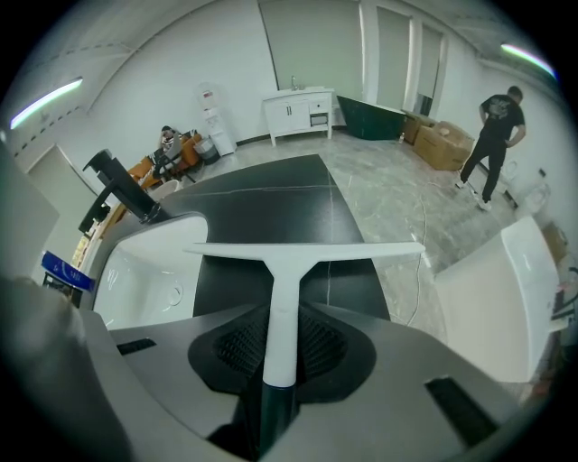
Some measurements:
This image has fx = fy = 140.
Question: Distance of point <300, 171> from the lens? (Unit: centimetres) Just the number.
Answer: 21

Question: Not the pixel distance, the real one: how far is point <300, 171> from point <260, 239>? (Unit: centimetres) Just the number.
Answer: 13

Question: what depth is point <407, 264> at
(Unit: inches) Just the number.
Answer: 30

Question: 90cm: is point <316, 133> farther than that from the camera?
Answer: yep

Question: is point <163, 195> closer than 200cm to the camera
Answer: yep

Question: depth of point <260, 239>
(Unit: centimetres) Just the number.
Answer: 16

